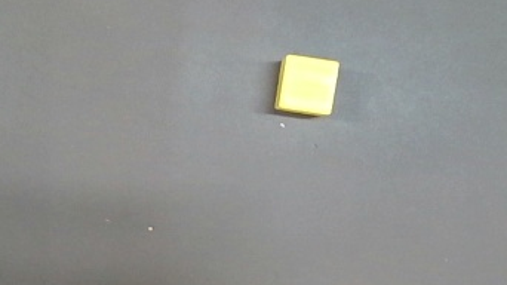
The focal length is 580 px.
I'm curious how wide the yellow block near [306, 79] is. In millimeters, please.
51 millimeters
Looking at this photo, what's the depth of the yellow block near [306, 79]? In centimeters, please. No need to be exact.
53 centimeters
